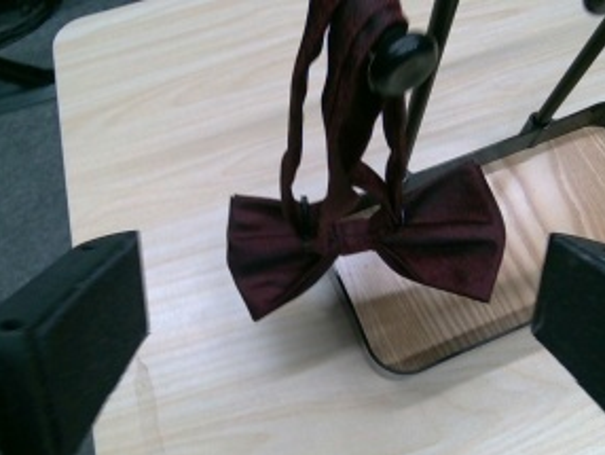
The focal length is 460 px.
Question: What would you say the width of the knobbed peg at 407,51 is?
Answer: 1.1 centimeters.

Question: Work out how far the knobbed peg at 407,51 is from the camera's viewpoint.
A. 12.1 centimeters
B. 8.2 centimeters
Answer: B

